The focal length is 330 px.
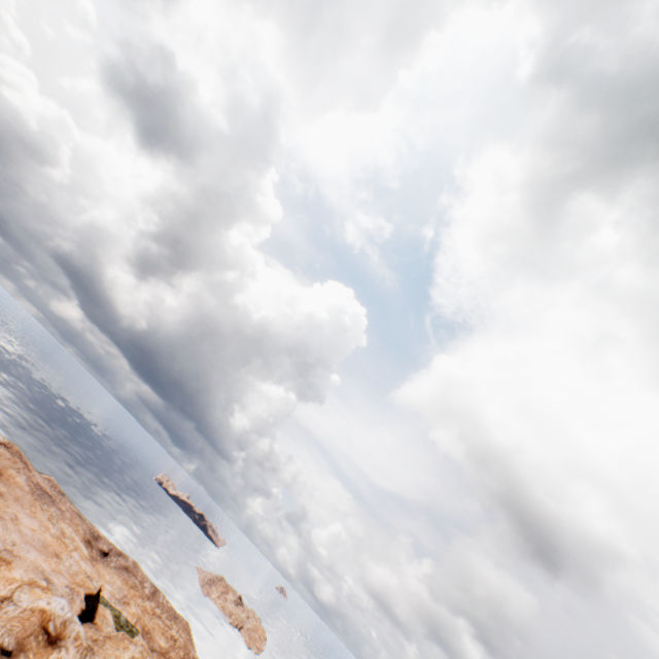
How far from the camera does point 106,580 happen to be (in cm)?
3491

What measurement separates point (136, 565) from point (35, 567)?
24.1 metres

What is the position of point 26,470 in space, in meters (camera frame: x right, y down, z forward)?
(-27.06, 12.54, 29.41)

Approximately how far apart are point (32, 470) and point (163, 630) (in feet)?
80.4

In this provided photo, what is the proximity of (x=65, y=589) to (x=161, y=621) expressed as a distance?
857 inches

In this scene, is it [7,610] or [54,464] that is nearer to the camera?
[7,610]

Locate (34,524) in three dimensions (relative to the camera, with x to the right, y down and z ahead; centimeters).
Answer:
(-2319, 1534, 2591)

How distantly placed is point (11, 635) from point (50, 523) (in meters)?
14.5

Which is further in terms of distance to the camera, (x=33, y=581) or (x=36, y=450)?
(x=36, y=450)

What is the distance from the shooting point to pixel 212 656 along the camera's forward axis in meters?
63.6

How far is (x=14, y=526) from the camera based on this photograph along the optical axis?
77.4ft

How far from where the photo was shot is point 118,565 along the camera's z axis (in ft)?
127

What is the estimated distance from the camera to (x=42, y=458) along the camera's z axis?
68.8m

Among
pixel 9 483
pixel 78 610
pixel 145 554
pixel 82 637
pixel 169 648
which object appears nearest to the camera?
pixel 82 637

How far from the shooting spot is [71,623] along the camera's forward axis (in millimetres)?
19469

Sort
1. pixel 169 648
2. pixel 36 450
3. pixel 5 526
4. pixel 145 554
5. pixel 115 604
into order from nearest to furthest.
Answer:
pixel 5 526
pixel 115 604
pixel 169 648
pixel 36 450
pixel 145 554

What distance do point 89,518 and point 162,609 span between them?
119ft

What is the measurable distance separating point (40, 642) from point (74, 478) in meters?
73.6

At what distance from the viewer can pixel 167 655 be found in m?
35.9

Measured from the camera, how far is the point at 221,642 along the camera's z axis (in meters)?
73.0

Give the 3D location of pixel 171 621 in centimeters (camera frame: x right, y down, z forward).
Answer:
(-1962, 3624, 4091)

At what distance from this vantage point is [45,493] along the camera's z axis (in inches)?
1219

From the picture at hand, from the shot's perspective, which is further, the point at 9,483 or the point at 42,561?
the point at 9,483
